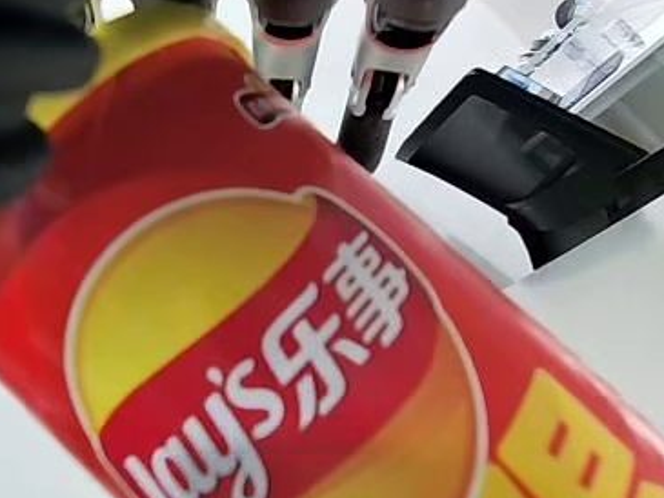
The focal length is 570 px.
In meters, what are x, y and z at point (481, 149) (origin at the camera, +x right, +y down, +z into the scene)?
(0.302, -0.204, 1.287)

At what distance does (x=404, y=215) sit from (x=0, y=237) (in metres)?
0.063

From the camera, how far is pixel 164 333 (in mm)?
81

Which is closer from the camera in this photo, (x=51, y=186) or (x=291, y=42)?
(x=51, y=186)

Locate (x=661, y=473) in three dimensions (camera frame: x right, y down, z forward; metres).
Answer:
(0.046, 0.032, 0.089)

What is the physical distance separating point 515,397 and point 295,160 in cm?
4.7

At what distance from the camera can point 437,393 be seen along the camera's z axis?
0.275 ft

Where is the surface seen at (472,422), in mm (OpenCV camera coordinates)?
(19, 24, 84)

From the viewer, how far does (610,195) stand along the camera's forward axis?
1203mm

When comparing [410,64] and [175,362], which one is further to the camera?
[410,64]

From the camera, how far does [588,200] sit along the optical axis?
1.251 meters

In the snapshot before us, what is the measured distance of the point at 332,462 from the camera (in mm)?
78

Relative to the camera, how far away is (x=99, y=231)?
0.267ft

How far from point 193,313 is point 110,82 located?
39mm

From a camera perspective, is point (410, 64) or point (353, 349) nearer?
point (353, 349)

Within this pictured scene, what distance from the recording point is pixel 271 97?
0.307 feet

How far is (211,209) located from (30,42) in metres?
0.037

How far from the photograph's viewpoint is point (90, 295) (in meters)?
0.081

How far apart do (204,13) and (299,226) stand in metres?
0.041

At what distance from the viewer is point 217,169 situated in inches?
3.43
